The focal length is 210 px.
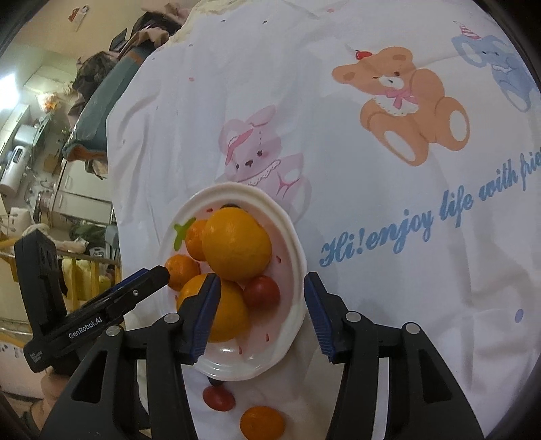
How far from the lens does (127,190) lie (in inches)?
13.42

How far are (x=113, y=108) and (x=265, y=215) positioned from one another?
0.52m

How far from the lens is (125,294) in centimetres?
12.9

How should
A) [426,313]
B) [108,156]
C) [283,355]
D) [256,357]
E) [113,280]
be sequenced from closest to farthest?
[426,313]
[283,355]
[256,357]
[108,156]
[113,280]

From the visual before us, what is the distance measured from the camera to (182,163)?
26.7 centimetres

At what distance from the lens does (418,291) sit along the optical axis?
0.332 ft

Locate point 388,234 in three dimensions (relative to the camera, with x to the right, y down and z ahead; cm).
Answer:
(8.0, 0.5, 11.7)

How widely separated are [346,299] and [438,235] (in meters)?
0.08

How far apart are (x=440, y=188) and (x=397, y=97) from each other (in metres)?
0.09

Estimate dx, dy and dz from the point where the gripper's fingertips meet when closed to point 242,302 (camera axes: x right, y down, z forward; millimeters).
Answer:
(-18, 27, 36)

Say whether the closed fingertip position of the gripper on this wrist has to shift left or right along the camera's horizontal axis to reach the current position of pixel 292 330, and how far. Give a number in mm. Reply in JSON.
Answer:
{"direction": "right", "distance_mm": 20}

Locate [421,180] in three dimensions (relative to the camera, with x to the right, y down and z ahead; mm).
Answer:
(111, -31, 112)

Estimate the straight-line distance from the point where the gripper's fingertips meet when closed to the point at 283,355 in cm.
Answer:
6.1

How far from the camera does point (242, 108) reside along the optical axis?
0.759 ft

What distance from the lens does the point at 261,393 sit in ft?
0.52

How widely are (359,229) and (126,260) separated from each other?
0.33 meters

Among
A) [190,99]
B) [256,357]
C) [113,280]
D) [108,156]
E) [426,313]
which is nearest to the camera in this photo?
[426,313]

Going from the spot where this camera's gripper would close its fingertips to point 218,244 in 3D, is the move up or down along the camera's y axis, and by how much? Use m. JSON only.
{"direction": "up", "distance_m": 0.022}

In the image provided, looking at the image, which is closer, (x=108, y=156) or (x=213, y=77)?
(x=213, y=77)

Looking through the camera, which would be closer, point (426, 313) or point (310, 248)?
point (426, 313)

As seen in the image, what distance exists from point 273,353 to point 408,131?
201 millimetres

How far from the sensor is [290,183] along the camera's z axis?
0.18 m

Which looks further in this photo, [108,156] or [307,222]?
[108,156]

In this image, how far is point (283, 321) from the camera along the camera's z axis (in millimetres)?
157

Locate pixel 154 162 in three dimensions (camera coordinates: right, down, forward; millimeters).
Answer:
(-190, -111, 319)

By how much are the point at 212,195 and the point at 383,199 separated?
165 mm

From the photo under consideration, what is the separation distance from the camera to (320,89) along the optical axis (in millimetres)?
166
